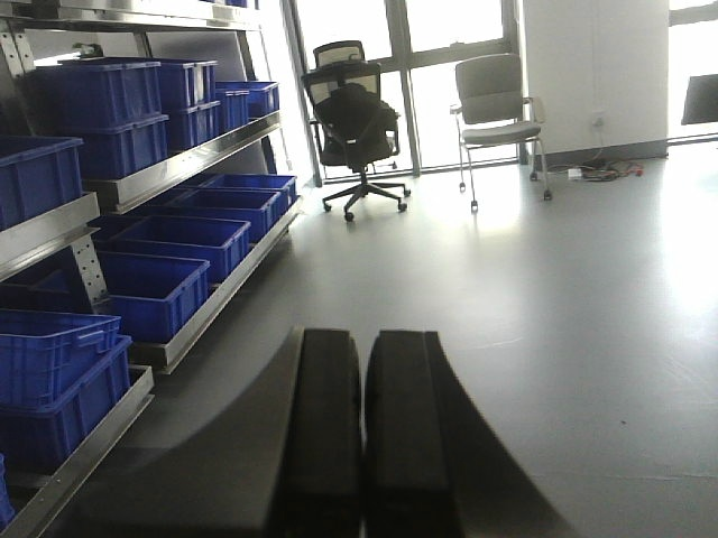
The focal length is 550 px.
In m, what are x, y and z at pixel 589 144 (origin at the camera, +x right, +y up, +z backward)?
(1.682, 0.691, -3.888)

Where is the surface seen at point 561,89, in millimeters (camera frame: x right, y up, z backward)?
(1461, 1055, -3820)

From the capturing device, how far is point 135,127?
5.414 ft

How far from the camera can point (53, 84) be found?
59.90 inches

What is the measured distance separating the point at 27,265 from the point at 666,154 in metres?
3.961

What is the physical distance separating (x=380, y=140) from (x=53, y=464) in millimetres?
2684

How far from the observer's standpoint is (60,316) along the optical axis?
5.012 feet

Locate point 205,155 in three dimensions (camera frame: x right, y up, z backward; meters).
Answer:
(-0.560, 0.349, -2.198)

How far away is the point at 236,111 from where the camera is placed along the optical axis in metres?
2.559

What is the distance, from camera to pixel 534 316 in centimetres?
202.3

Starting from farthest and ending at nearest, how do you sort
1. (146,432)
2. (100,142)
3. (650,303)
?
(650,303) > (146,432) > (100,142)

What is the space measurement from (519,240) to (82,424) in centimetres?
211.8

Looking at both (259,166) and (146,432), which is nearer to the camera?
(146,432)

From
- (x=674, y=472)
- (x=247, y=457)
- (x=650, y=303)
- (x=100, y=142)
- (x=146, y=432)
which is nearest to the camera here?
(x=247, y=457)

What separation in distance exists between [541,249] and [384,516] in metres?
2.697

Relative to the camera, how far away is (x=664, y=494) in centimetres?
120.1

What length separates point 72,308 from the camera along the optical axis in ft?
5.832

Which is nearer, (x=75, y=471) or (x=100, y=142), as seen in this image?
(x=75, y=471)

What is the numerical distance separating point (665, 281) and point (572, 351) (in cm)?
62.9

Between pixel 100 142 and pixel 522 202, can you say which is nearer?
pixel 100 142

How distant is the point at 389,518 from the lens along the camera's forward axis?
0.246 feet

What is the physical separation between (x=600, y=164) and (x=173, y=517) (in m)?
4.210

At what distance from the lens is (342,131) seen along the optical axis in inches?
136.73
